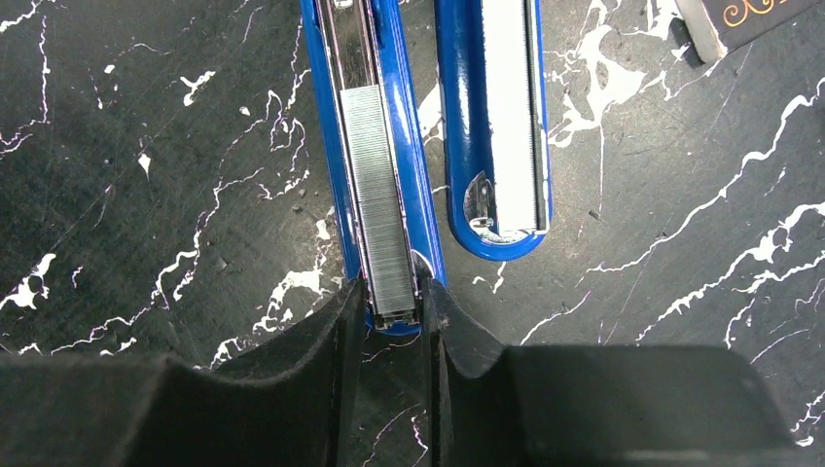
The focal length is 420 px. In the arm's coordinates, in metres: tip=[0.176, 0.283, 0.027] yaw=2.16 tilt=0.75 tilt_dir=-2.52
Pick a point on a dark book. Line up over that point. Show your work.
Dark book: pixel (726, 23)
Where the gripper would land: (391, 287)
Gap right in the image: about 0.112 m
Gap up in the image: about 0.089 m
Image right, in the arm's axes = (cos(yaw), sin(yaw)) = (cos(2.16), sin(2.16)) = (-0.556, 0.831)
Image up, in the arm's axes = (-sin(yaw), cos(yaw)) = (-0.831, -0.556)
Move = gap right * image right + gap up * image up = 0.112 * (-0.556, 0.831) + 0.089 * (-0.831, -0.556) = (-0.136, 0.044) m
Target = tip + move = (0.176, 0.283) + (-0.136, 0.044) = (0.040, 0.327) m
Length of the move = sqrt((-0.136)^2 + 0.044^2) = 0.143 m
Already lined up (within 0.02 m)? 0.143 >= 0.02, so no
